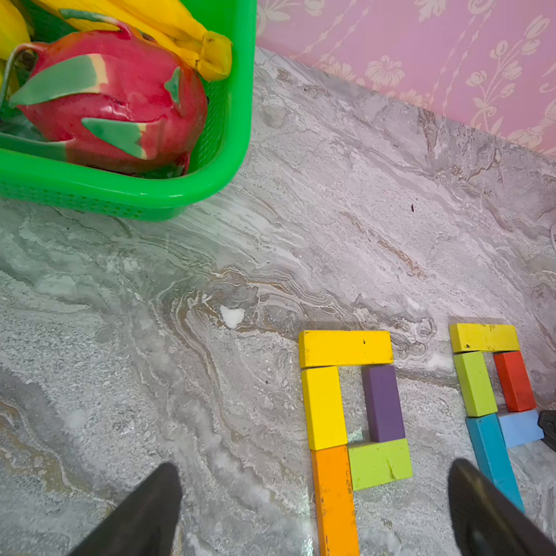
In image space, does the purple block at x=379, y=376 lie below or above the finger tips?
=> above
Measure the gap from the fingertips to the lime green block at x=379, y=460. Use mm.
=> about 212 millimetres
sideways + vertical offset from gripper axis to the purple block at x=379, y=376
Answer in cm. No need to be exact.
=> 6 centimetres to the right, then 12 centimetres down
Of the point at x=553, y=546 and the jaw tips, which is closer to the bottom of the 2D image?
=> the point at x=553, y=546
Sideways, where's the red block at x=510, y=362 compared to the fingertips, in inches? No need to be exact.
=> 9 inches to the right
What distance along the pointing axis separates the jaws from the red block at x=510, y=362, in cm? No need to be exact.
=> about 24 centimetres
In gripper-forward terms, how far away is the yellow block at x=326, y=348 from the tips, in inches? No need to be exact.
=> about 7 inches
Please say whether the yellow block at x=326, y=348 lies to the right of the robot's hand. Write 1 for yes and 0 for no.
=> 1
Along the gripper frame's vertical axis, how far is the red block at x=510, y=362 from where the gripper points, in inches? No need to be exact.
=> 6 inches down
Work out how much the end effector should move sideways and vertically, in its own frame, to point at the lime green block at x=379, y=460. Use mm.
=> 55 millimetres to the right, then 161 millimetres down
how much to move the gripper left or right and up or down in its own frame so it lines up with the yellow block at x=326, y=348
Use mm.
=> 11 millimetres to the right, then 88 millimetres down
